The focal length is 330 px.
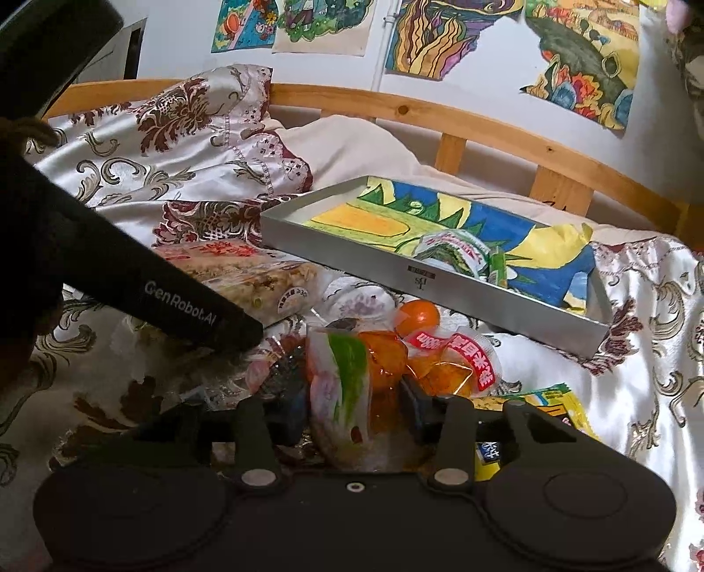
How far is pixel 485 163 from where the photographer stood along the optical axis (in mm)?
550

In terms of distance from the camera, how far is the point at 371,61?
577mm

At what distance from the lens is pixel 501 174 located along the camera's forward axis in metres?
0.55

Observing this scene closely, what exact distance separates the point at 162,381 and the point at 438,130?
593 millimetres

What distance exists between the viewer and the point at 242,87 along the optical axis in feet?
1.65

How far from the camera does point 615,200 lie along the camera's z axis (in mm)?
448

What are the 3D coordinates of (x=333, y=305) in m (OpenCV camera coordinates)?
(-0.018, 0.000, 0.272)

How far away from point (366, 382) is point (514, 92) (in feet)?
2.18

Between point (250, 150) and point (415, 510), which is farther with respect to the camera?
point (250, 150)

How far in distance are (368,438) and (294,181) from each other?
1.400ft

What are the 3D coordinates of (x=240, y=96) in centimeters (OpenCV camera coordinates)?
(-22.1, -40.1, 51.4)

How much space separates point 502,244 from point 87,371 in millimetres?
456

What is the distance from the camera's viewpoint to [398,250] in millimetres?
359

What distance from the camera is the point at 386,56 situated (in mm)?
560

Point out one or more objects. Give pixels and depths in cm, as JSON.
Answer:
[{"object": "orange snack bag", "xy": [440, 365], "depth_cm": 15.5}, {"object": "green-and-white packet", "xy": [341, 387], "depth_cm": 11.8}]

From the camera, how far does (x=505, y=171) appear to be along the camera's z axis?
54.1cm

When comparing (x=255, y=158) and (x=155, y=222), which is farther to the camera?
(x=255, y=158)

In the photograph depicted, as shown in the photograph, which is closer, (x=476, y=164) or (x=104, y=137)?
(x=104, y=137)
